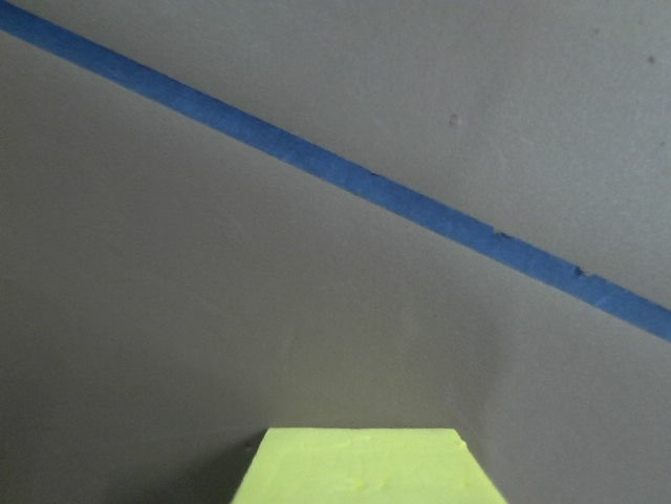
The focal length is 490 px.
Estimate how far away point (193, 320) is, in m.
0.164
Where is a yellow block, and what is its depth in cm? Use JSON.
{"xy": [301, 466], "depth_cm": 12.8}
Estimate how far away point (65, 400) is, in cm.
16.4
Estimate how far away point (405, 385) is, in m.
0.163
